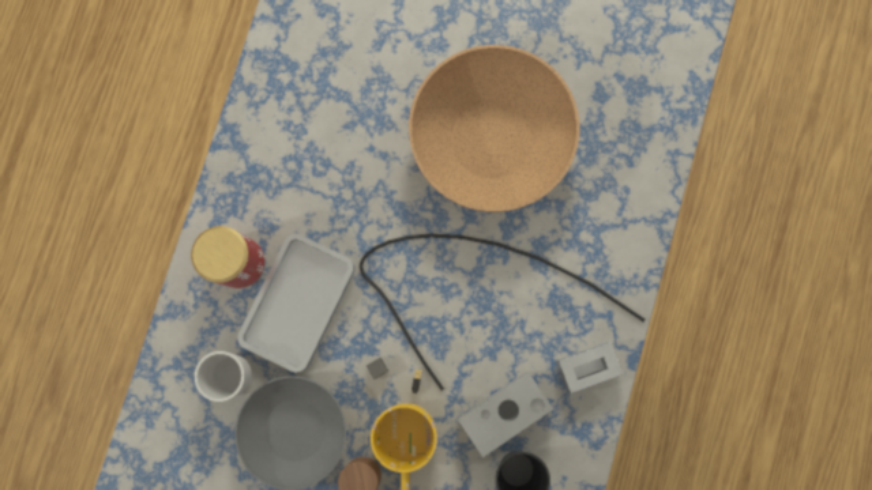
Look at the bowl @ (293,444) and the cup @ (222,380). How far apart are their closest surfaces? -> ~1.3 cm.
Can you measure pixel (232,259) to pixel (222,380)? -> ~19.3 cm.
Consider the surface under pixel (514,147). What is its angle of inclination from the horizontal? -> ~0°.
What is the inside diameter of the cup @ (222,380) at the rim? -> ~5.9 cm.
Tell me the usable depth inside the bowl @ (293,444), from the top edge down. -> ~3.4 cm.
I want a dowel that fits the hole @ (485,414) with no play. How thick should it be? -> ~1.3 cm.
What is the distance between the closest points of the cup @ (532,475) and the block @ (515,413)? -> ~1.5 cm.
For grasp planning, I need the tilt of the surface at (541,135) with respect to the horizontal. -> ~31°.
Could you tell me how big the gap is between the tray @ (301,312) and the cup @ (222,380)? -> ~1.3 cm.
